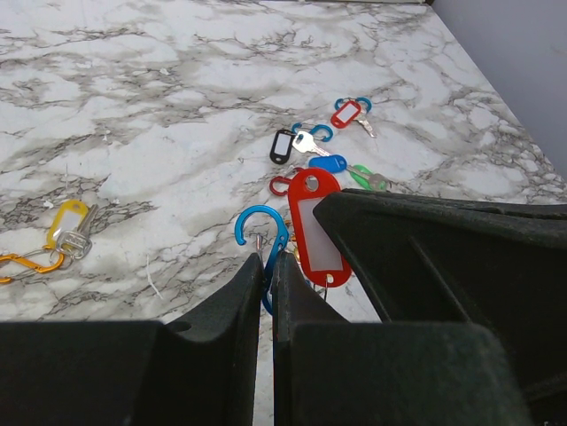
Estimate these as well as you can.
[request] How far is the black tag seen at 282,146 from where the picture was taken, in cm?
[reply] The camera is separated from the black tag seen at 282,146 by 39.7 cm.
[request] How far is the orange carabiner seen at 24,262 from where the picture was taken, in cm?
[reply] The camera is separated from the orange carabiner seen at 24,262 by 27.7 cm.
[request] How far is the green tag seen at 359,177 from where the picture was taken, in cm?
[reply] The camera is separated from the green tag seen at 359,177 by 40.5 cm.
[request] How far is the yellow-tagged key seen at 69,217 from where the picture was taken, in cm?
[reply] The camera is separated from the yellow-tagged key seen at 69,217 by 29.9 cm.
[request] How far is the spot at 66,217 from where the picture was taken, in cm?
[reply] The camera is separated from the spot at 66,217 by 29.8 cm.
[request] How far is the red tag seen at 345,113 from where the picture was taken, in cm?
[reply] The camera is separated from the red tag seen at 345,113 by 44.5 cm.
